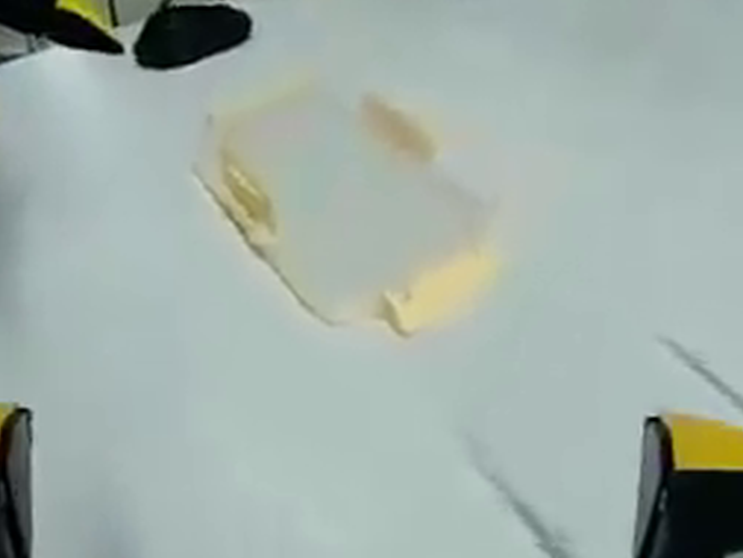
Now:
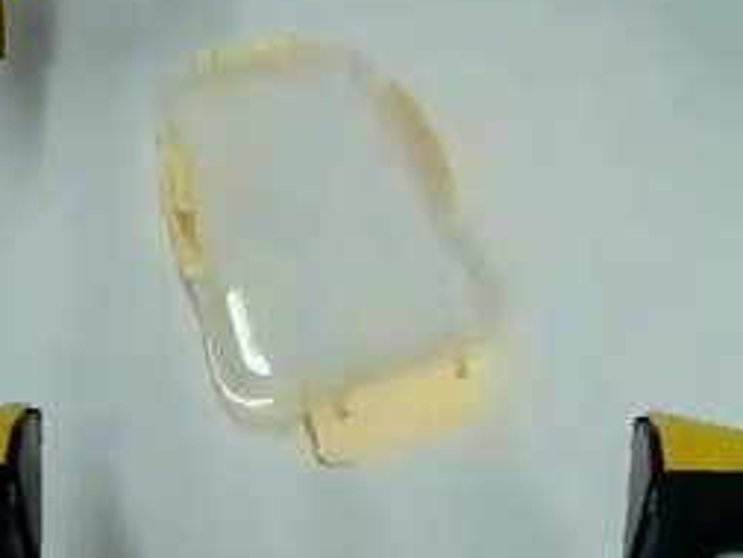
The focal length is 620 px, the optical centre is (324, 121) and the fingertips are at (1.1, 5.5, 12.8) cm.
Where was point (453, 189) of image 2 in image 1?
[434, 152]
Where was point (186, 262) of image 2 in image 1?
[261, 238]
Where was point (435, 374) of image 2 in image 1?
[461, 260]
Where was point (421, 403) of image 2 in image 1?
[457, 280]
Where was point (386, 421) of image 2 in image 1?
[437, 296]
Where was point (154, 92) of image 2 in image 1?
[180, 150]
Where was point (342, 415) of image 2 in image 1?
[408, 299]
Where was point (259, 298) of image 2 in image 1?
[317, 248]
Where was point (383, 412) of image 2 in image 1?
[434, 291]
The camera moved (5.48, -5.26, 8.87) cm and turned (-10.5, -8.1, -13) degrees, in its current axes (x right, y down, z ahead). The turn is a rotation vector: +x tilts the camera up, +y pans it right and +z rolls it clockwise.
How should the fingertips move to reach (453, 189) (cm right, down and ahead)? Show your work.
In image 1: (434, 152)
Lens distortion: small
Corrected for the turn = (434, 152) rotated by (10.5, 8.1, 13) degrees = (530, 73)
Parallax in y = 73 − 189 = -116 px
Pixels from centre = 73 − 121 = -48 px
Depth = (focal length × move down − pixels from centre × move ahead) ÷ parallax = (620 × (-5.26) − (-48) × 8.87) ÷ (-116) = (-3261.2 − (-425.76)) ÷ (-116) = -2835.44 ÷ (-116) = 24.4 cm
Right of the camera = (x − centre x) × depth ÷ focal length = (453 − 324) × 24.4 ÷ 620 = 5.1 cm
Down from the camera = (y − centre y) × depth ÷ focal length = (189 − 121) × 24.4 ÷ 620 = 2.7 cm
Offset = (right, down, depth) − fingertips = (5.1, 2.7, 24.4) − (1.1, 5.5, 12.8) = (4.0, -2.8, 11.6) cm
Between the fingers? no
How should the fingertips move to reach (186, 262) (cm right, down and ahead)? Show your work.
In image 1: (261, 238)
Lens distortion: small
Corrected for the turn = (261, 238) rotated by (10.5, 8.1, 13) degrees = (337, 117)
Parallax in x = 337 − 186 = 151 px
Pixels from centre = 337 − 324 = 13 px
Depth = (focal length × move right − pixels from centre × move ahead) ÷ parallax = (620 × 5.48 − 13 × 8.87) ÷ 151 = (3397.6 − 115.31) ÷ 151 = 3282.29 ÷ 151 = 21.7 cm
Right of the camera ≈ -5.0 cm
Down from the camera ≈ 5.1 cm
Offset = (right, down, depth) − fingertips = (-5.0, 5.1, 21.7) − (1.1, 5.5, 12.8) = (-6.1, -0.4, 8.9) cm
Between the fingers? no
